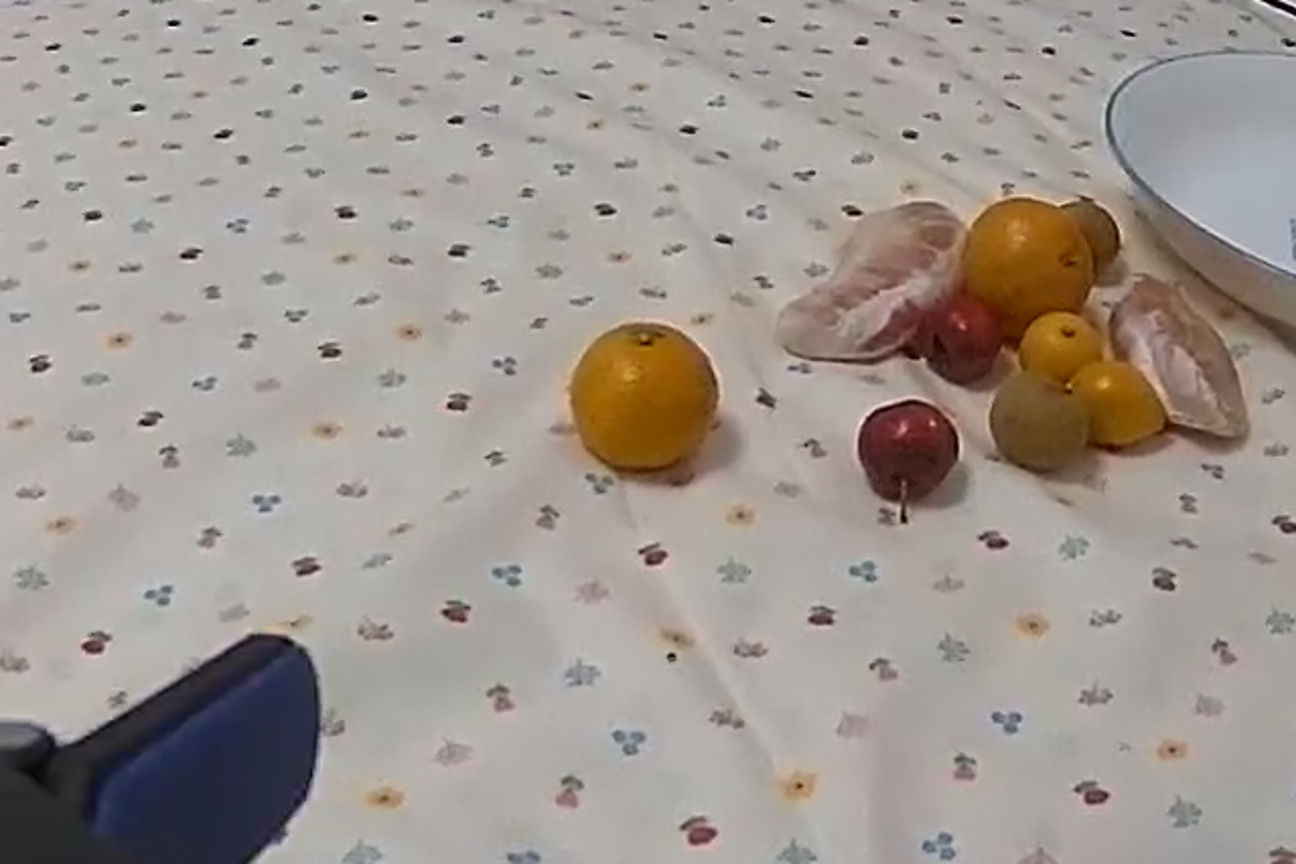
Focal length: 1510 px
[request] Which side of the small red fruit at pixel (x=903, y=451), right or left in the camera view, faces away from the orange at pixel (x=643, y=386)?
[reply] Right.
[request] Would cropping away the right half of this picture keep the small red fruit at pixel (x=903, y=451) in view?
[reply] No.
